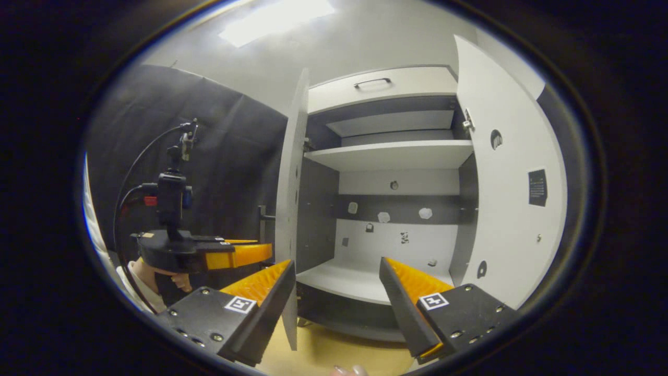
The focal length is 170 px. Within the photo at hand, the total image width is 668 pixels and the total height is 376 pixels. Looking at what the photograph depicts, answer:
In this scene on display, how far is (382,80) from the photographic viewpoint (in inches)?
14.90

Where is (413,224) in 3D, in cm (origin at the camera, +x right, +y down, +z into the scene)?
(30.4, 14.4, 58.5)

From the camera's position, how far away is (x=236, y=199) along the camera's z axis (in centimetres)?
73.3

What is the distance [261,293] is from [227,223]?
0.764 metres

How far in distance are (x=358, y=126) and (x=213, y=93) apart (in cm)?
79.9

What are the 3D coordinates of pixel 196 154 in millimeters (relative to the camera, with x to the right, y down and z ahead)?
(-640, -198, 552)

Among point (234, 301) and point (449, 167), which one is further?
point (449, 167)

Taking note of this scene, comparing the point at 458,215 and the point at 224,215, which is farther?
the point at 224,215

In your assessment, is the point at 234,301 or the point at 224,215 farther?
the point at 224,215

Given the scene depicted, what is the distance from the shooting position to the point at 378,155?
0.455 metres

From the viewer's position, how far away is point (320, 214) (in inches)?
25.03

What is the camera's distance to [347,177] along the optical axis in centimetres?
76.3

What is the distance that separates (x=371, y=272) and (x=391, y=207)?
30.3 centimetres

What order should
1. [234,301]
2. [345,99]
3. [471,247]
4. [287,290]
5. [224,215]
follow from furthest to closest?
1. [224,215]
2. [345,99]
3. [471,247]
4. [287,290]
5. [234,301]

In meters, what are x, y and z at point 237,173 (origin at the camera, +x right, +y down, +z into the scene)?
(-0.498, -0.110, 0.744)

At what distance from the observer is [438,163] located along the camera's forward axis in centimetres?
44.9

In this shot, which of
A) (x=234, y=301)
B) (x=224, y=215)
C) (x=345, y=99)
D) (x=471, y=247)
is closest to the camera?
(x=234, y=301)

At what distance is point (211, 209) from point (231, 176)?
0.686 ft

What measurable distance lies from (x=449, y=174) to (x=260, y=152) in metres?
0.941

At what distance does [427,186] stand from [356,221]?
1.132 ft

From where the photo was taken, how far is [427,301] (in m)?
0.062

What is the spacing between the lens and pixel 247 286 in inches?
3.49

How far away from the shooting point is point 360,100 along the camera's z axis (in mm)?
402
